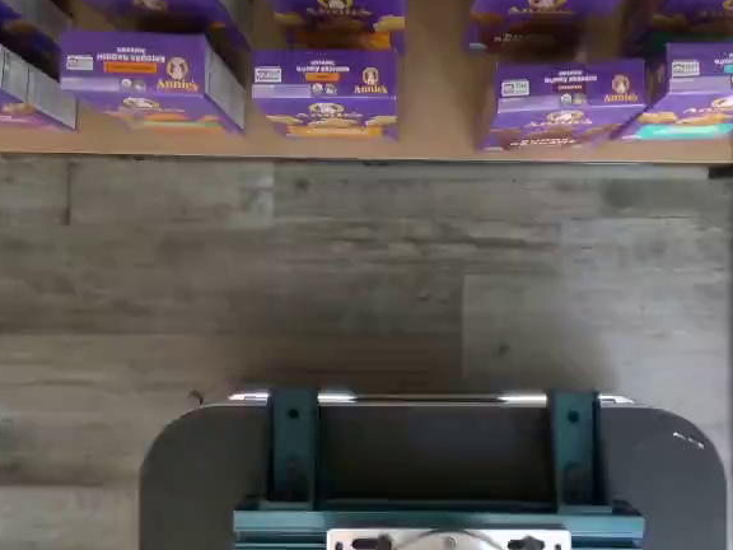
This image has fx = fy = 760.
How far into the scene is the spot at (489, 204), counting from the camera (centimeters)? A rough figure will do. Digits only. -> 99
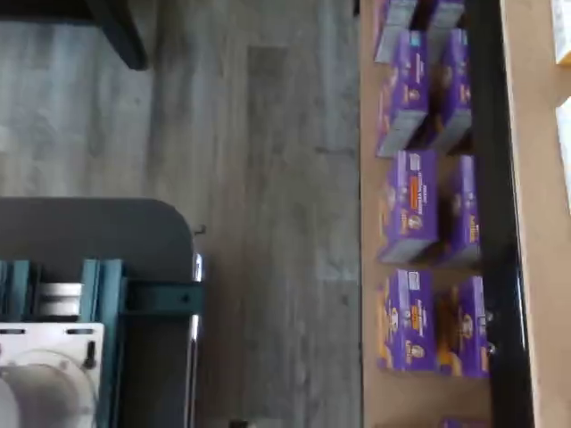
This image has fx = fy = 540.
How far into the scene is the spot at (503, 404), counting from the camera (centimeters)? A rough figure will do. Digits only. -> 33
